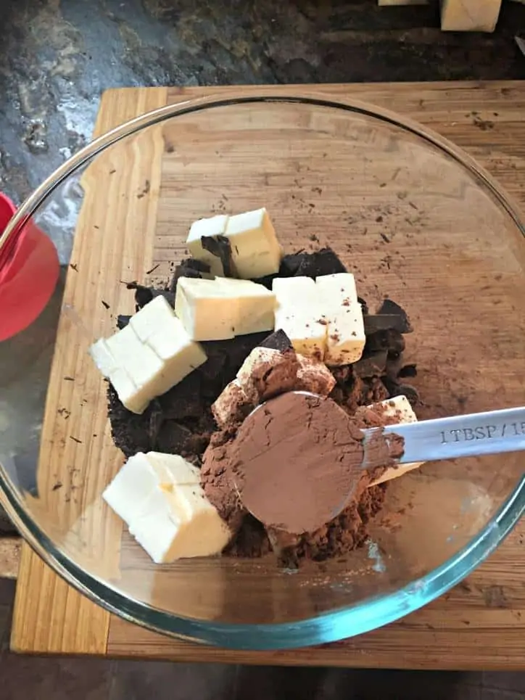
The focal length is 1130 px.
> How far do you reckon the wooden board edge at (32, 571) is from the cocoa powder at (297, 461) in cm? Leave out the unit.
13.1
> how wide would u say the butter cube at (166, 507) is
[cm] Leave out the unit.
3.3
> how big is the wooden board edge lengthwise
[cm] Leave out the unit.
22.2
